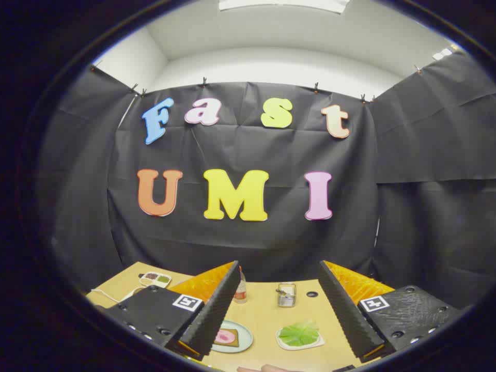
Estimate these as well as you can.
range to the spot at pixel (189,160): 89.7 cm
distance camera to the small metal toaster @ (287,294): 51.4 cm
range to the spot at pixel (200,87): 90.3 cm
line length the small metal toaster @ (287,294) to the spot at pixel (194,228): 61.0 cm
sensor-to-spot at pixel (410,120) distance: 48.1 cm
viewer distance to the spot at pixel (334,221): 83.3 cm
camera depth of the spot at pixel (155,160): 88.7 cm
